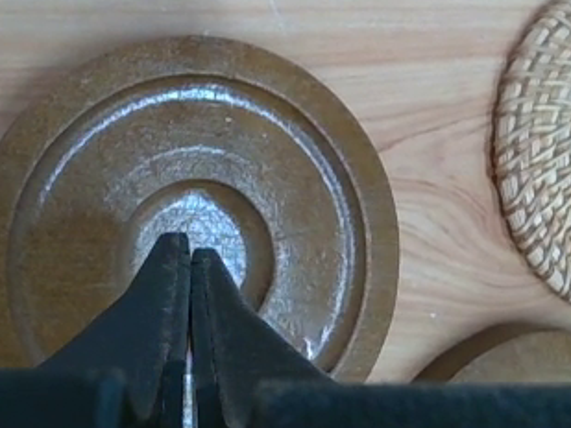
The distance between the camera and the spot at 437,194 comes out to 21.0 centimetres.
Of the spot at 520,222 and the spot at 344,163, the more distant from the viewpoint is the spot at 520,222.
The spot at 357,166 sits 18.6 centimetres from the camera.
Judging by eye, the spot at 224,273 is 12.2 centimetres from the camera.
